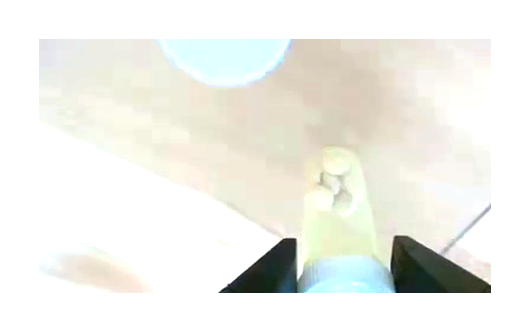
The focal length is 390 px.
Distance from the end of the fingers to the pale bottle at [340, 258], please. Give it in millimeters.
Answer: 12 mm
